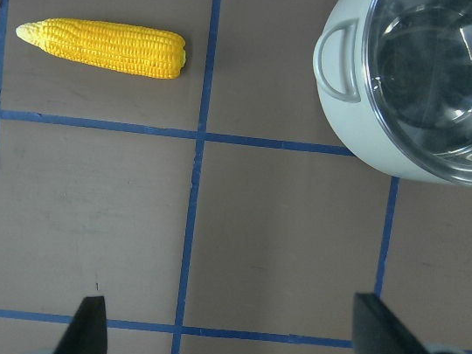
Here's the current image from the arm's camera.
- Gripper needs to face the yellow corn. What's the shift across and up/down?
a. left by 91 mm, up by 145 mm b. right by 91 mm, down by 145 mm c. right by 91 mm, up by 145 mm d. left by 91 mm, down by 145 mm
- a
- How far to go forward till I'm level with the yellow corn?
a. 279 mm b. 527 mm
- a
